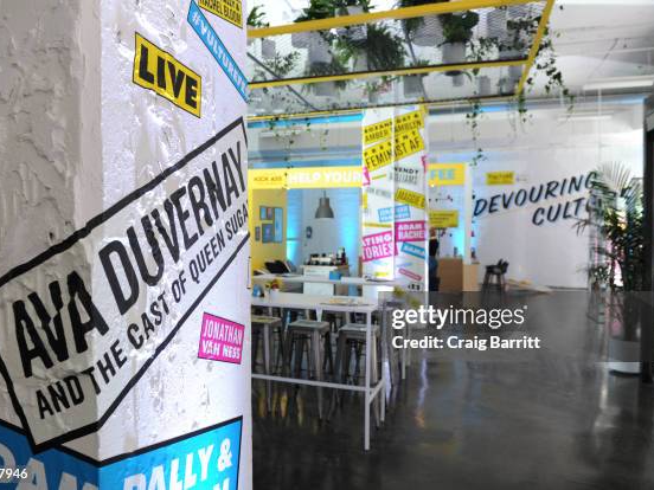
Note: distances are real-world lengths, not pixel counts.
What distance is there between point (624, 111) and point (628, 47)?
12.8 feet

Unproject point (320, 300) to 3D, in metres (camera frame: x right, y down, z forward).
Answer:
(-0.05, 0.44, 4.13)

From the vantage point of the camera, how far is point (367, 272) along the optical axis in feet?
22.6

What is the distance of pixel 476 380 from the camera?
5.07 meters

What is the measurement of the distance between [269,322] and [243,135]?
287cm

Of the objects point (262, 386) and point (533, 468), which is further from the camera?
point (262, 386)

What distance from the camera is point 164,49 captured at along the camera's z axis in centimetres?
106

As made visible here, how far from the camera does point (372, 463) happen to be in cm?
314

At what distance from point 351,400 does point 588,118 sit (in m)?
9.79

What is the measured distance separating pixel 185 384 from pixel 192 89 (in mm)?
652

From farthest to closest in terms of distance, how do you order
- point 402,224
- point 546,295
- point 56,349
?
1. point 546,295
2. point 402,224
3. point 56,349

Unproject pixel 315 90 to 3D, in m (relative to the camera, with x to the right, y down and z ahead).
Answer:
(-0.11, -1.53, 5.14)

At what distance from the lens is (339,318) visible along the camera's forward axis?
5.47 meters

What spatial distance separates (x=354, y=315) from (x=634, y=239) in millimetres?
2874

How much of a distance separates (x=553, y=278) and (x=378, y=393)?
30.7ft

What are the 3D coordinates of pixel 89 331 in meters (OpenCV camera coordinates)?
(-0.42, 0.15, 0.90)

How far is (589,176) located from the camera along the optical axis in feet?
35.1

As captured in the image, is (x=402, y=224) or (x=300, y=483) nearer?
(x=300, y=483)

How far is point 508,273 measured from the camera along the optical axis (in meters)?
12.4

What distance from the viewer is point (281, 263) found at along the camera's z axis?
9.62 metres

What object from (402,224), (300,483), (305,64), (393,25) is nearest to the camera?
(300,483)

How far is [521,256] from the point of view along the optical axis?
484 inches

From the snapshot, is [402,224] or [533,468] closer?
[533,468]
